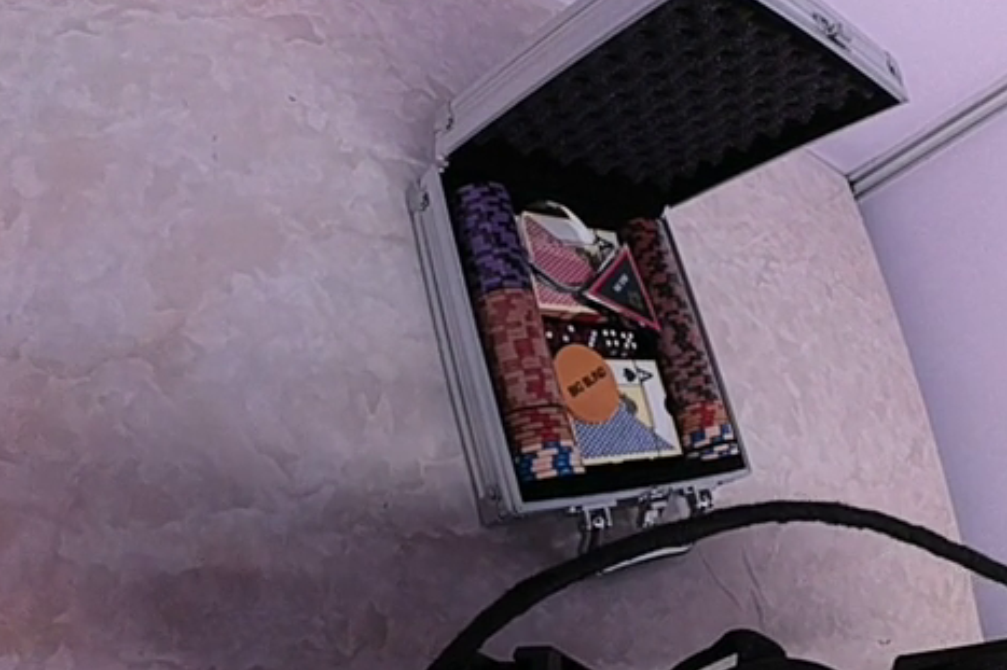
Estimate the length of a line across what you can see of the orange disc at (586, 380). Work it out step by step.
Physical span ≈ 4.8 cm
Endpoints: (576, 344), (600, 423)
Span in the image = sqrt((600 - 576)^2 + (423 - 344)^2) = 83 px
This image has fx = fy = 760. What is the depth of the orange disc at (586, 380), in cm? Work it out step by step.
Distance = focal length * physical span / span in the image = 760 * 4.8 / 83 = 44.0 cm
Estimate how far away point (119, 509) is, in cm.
27.3
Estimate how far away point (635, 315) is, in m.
0.487
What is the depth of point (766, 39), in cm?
34.1
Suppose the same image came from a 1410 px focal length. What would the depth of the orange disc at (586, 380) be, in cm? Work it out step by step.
Distance = focal length * physical span / span in the image = 1410 * 4.8 / 83 = 81.5 cm
